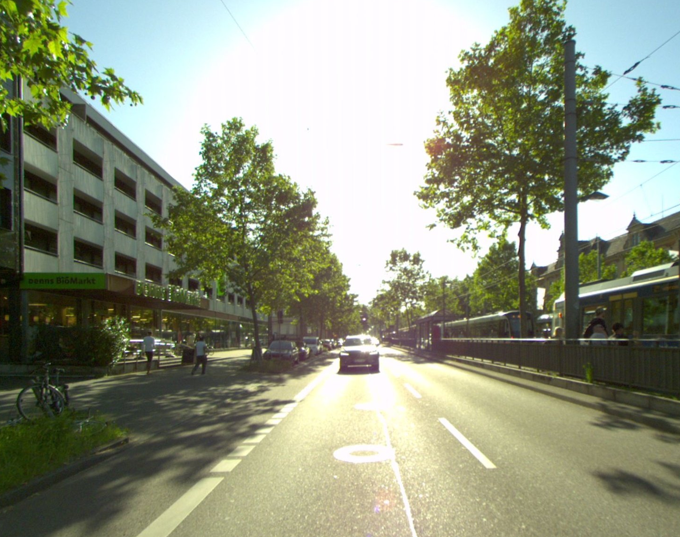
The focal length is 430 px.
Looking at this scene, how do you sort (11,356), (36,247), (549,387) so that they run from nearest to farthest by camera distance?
1. (549,387)
2. (11,356)
3. (36,247)

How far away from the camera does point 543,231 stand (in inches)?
732

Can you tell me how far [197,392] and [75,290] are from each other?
8.29 m

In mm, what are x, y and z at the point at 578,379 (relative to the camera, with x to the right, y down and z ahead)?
(5553, 2543, 9183)

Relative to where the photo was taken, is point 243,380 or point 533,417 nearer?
point 533,417

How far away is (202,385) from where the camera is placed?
14.8 metres

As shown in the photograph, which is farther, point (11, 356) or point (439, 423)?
point (11, 356)

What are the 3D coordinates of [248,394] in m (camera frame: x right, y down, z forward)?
(-2.78, 3.91, 13.02)

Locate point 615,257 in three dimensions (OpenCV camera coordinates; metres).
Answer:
(44.03, -1.77, 65.61)

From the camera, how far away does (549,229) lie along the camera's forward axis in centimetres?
1853

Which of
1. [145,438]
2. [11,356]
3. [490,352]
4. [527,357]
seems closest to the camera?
[145,438]

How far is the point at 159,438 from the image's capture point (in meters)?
7.33

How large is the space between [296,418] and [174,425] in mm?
2372

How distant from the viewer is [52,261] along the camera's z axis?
23.7 metres

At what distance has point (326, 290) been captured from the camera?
3803 cm

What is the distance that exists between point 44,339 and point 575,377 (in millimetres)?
18706

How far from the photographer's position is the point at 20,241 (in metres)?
18.3

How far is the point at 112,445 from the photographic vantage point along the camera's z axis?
6264 millimetres

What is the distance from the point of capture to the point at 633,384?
7226mm

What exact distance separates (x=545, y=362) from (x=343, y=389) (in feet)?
20.2

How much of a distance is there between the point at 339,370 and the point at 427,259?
3181 cm

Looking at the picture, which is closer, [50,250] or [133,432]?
[133,432]

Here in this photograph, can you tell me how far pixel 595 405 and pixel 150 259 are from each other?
32.6 metres
